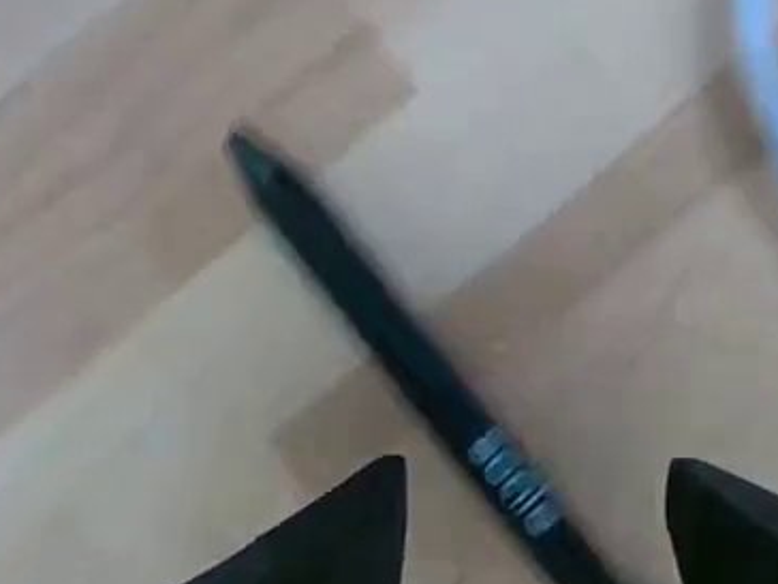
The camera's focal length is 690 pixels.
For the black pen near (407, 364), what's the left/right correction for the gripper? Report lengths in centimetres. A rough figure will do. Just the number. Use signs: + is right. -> -2
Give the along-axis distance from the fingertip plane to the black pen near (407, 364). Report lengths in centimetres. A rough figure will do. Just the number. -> 1
